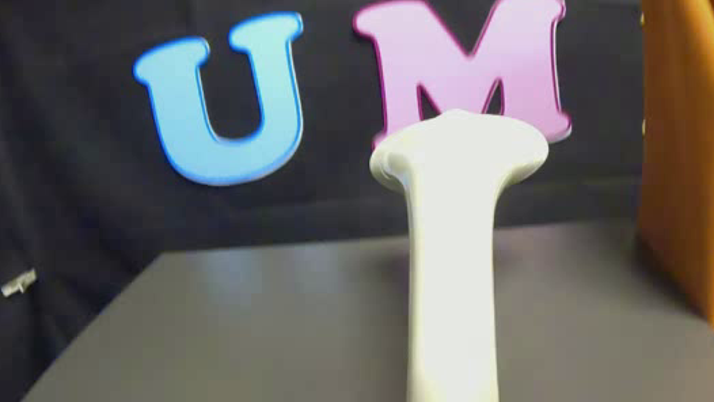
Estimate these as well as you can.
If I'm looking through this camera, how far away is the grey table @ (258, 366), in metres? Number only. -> 0.287
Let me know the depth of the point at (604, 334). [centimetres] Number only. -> 24.4
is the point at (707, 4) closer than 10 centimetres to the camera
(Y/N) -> N
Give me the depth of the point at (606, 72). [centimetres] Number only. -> 70.6
